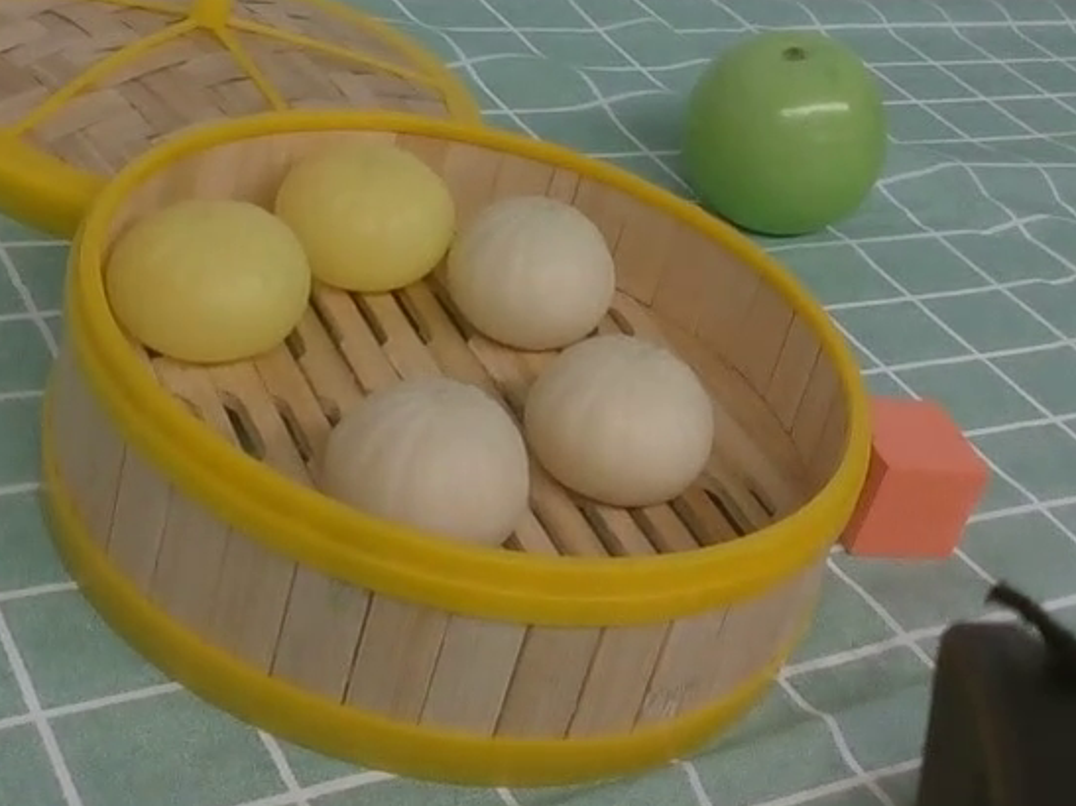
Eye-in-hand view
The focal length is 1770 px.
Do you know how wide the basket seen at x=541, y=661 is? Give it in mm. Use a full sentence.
The real-world width of the basket seen at x=541, y=661 is close to 192 millimetres.
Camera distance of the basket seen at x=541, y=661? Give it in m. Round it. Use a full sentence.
Seen from the camera, the basket seen at x=541, y=661 lies at a depth of 0.40 metres.
